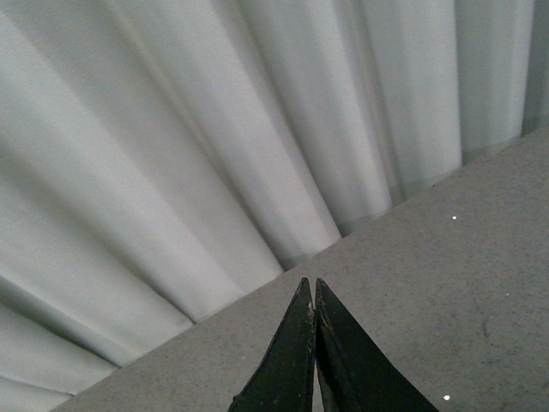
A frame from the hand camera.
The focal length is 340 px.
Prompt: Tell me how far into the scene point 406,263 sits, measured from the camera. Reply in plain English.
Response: Roughly 18.6 inches from the viewpoint.

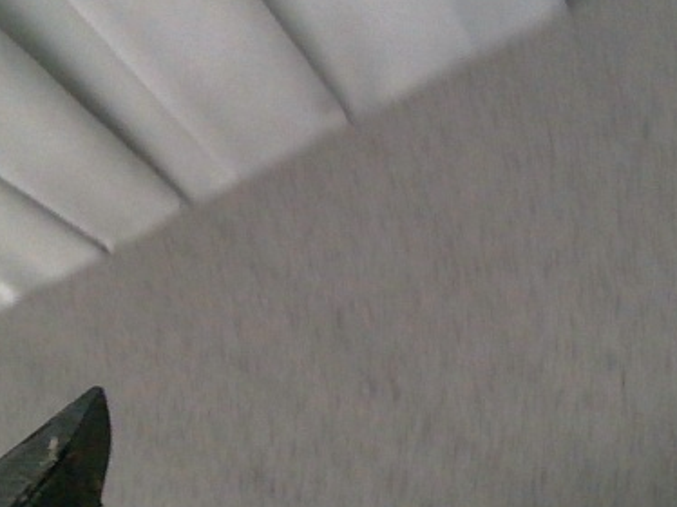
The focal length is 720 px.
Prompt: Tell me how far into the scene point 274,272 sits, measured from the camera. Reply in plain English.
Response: Roughly 18.5 inches from the viewpoint.

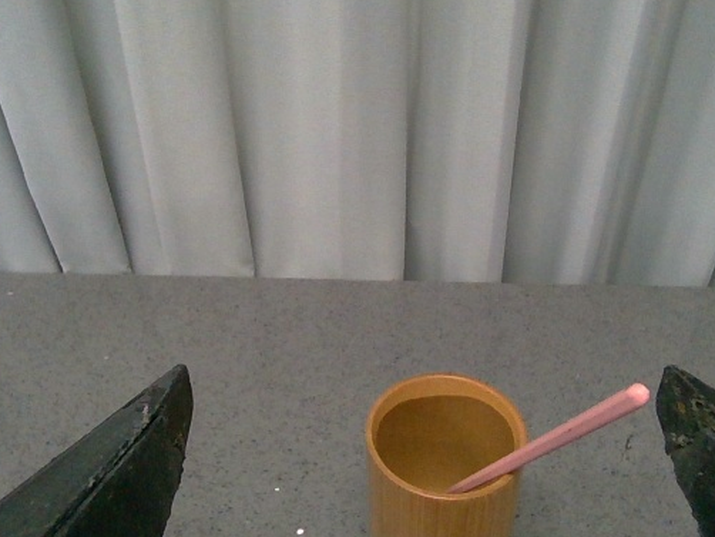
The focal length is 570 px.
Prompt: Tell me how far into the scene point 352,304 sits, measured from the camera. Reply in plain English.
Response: Roughly 23.5 inches from the viewpoint.

